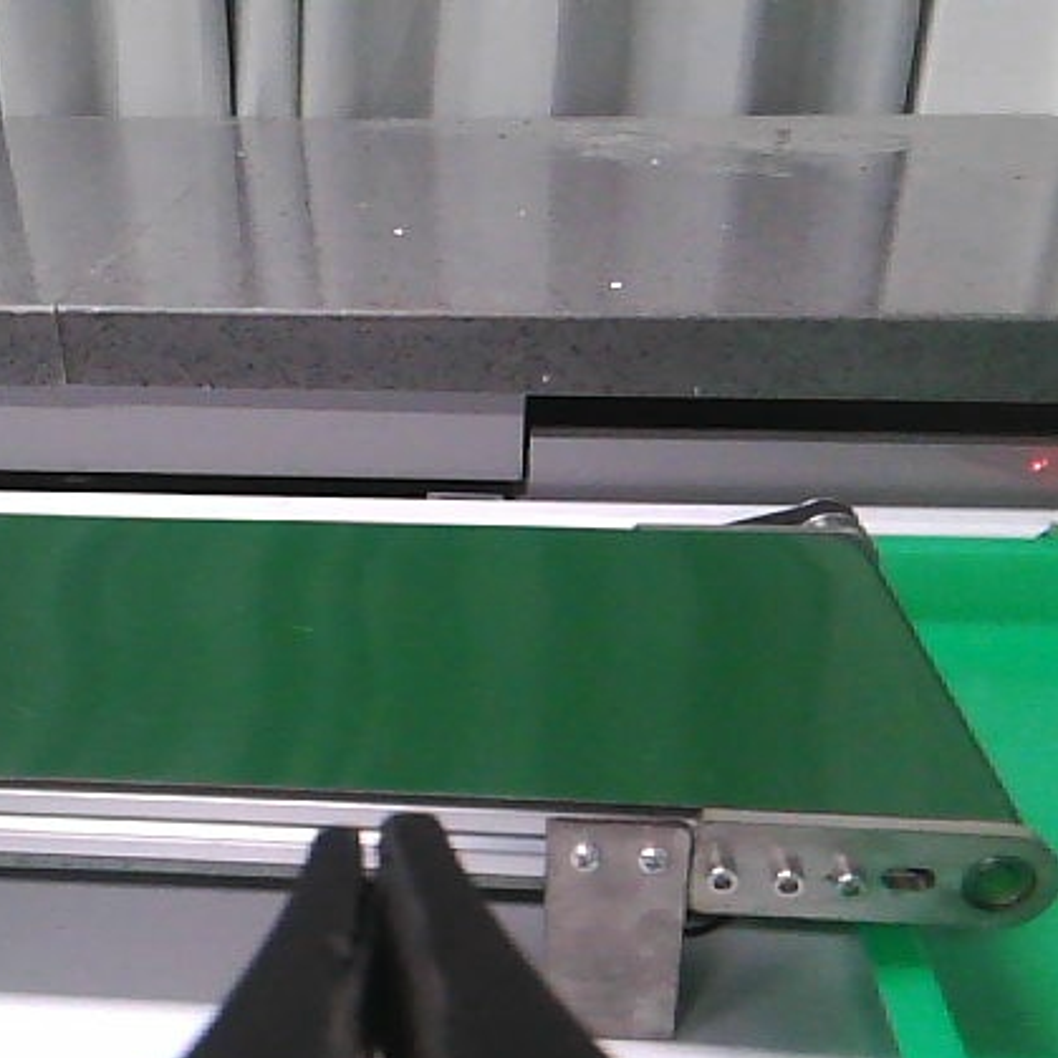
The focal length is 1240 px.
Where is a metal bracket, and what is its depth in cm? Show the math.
Pixel: (617, 872)
Edges: (546, 927), (683, 927)
Apparent size = 683 - 546 = 137 px
Real size: about 3.3 cm
Distance = focal length * real size / apparent size = 1240 * 3.3 / 137 = 29.9 cm
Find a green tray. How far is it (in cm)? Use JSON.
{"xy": [1039, 1028], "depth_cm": 31.6}
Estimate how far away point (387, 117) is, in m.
1.183
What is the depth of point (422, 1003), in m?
0.083
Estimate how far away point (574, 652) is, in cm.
35.4
